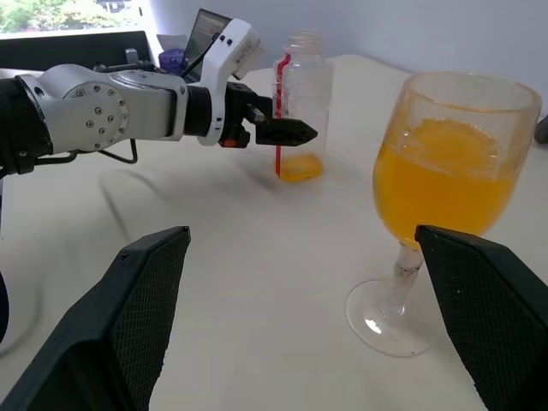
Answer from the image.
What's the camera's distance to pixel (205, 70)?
~12.8 inches
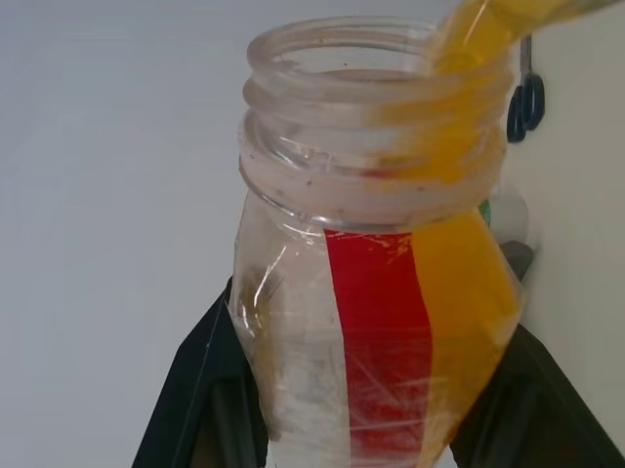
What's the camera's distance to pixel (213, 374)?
~2.5 inches
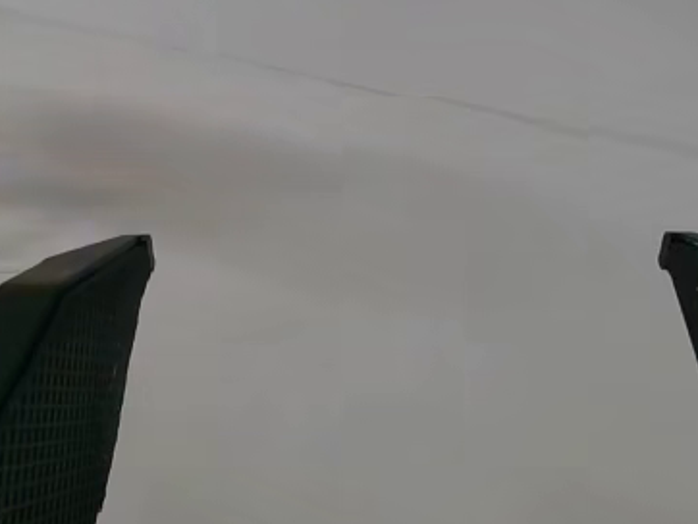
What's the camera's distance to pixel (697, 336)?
~3.9 inches
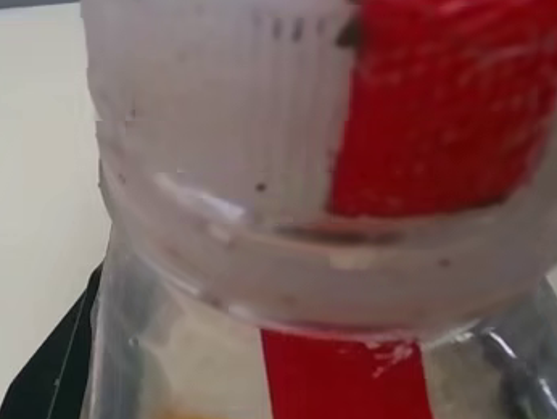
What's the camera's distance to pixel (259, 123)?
~3.9 inches
